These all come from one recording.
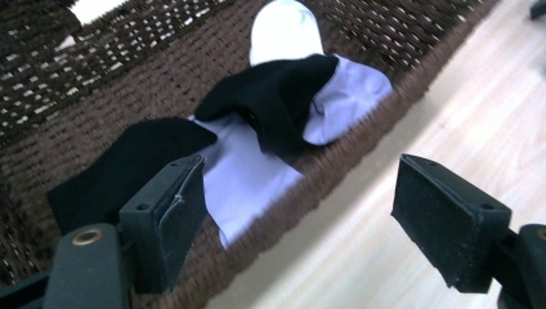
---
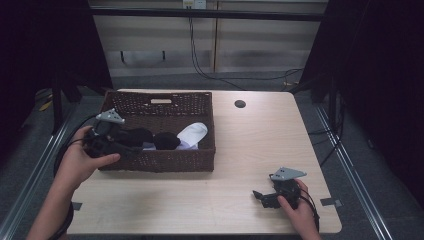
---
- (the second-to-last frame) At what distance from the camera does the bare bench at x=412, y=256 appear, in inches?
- 9.5 inches
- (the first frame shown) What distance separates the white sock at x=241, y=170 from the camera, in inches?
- 10.3 inches
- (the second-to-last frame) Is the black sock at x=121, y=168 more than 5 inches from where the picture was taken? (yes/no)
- yes
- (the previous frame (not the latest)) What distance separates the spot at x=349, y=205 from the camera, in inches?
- 10.1 inches
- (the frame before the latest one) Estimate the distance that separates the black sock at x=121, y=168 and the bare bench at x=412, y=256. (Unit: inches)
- 10.3 inches
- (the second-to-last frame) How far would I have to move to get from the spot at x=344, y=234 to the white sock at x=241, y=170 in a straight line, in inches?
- 4.3 inches
